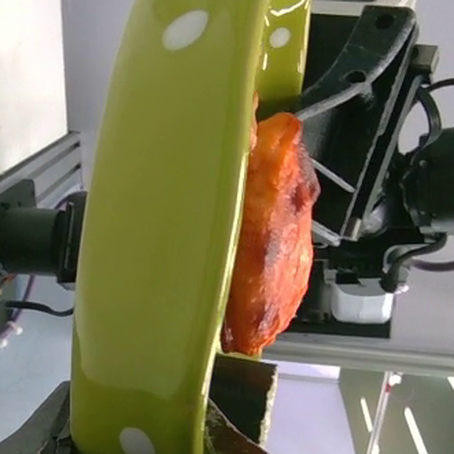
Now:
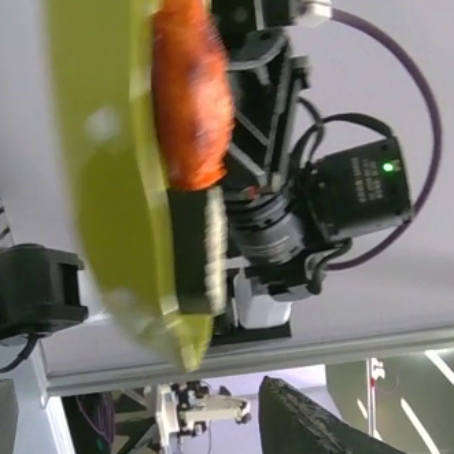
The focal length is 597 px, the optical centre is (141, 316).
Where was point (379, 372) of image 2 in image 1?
[396, 379]
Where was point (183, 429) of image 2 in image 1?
hidden
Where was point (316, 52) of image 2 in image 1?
[444, 48]
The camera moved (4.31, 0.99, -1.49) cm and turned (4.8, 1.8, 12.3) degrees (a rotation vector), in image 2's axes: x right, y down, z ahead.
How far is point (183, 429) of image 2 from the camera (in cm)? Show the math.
Same point in image 1: hidden, so can't triangulate
Depth ≈ 252.1 cm
